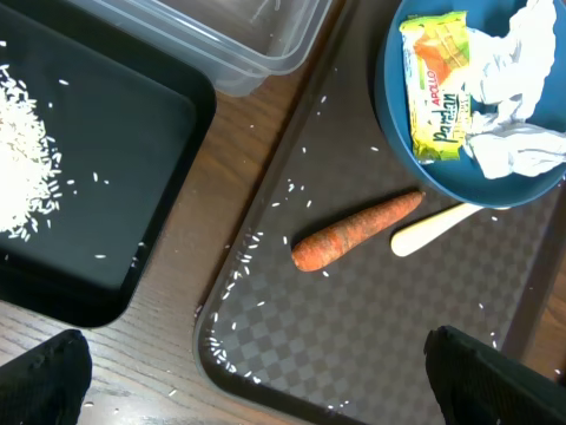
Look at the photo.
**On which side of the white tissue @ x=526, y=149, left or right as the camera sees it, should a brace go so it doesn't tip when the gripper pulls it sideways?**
left

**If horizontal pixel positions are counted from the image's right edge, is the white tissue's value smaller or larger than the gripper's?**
smaller

